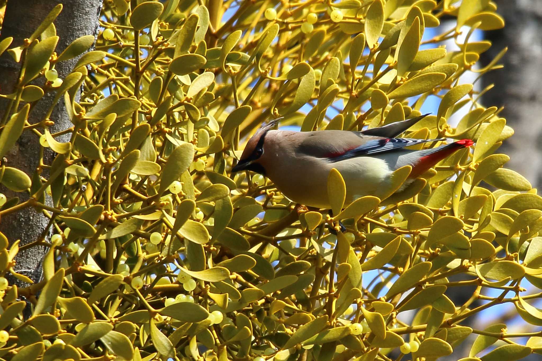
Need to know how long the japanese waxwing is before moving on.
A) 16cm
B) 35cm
A) 16cm
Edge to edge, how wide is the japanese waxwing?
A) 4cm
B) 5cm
B) 5cm
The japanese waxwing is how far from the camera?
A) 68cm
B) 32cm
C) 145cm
A) 68cm
